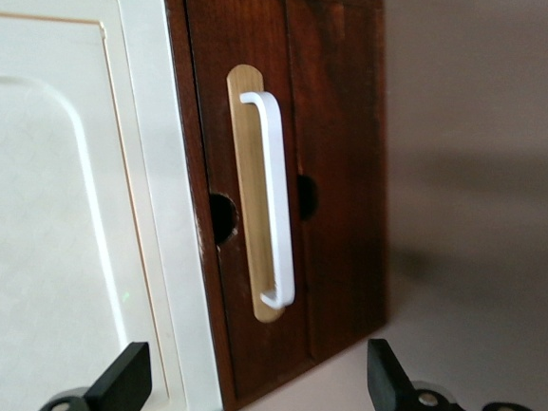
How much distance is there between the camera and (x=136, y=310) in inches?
10.21

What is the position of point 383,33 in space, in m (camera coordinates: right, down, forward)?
(0.101, -0.159, 0.340)

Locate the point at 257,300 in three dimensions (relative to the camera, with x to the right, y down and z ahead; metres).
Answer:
(-0.014, 0.081, 0.312)

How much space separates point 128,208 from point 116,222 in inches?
0.47

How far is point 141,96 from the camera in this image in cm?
23.8

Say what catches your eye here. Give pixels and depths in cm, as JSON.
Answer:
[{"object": "handle", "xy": [269, 199], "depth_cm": 26.8}]

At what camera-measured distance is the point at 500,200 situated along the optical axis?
28.3 centimetres

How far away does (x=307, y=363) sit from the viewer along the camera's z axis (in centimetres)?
36.1

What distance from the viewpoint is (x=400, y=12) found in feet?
1.056

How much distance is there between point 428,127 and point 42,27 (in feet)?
0.949

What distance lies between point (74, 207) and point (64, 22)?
0.106 metres

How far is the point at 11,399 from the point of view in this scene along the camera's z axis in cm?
22.7

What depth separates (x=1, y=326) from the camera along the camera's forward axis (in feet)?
0.713

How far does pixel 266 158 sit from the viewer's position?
0.259m

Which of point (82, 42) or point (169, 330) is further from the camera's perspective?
point (169, 330)

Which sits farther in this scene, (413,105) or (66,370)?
(413,105)

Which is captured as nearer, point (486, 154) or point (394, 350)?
point (486, 154)

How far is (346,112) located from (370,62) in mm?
55
